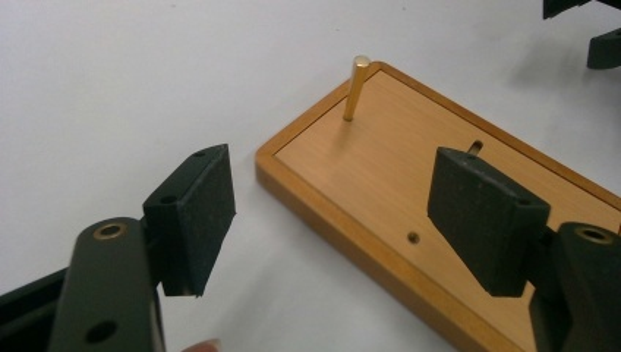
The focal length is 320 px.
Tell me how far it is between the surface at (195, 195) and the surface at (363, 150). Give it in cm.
Just about 11.0 cm.
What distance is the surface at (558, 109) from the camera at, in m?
Depth: 0.244 m.
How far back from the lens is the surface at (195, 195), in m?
Its depth is about 0.077 m.
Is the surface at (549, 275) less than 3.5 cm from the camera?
No
